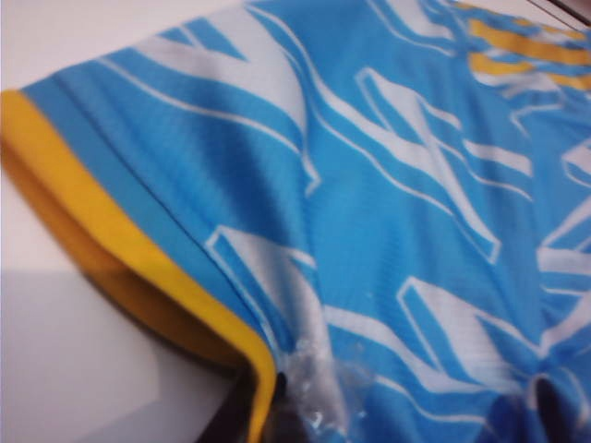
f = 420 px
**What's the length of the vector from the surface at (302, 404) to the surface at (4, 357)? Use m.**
roughly 0.075 m

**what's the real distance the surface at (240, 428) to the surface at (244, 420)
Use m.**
roughly 0.004 m

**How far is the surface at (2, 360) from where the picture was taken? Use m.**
roughly 0.089 m

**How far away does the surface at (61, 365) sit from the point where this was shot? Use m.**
roughly 0.094 m

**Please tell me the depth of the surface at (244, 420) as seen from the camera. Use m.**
roughly 0.084 m

